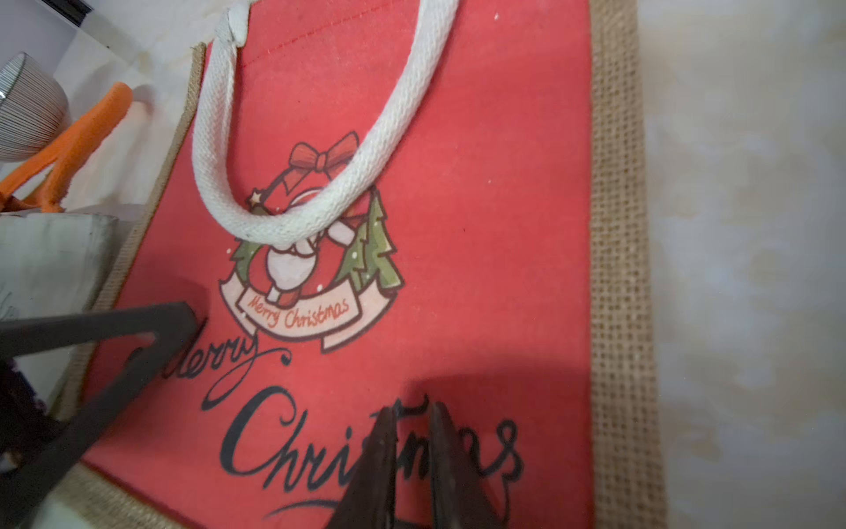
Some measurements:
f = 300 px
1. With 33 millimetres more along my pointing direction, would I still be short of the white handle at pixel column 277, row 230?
Yes.
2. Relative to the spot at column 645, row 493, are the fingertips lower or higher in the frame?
Higher.
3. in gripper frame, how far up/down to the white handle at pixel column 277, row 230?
Up by 37 millimetres.
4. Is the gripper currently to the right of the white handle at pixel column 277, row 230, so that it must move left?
Yes.
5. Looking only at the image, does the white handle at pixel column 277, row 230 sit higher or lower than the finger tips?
Higher.
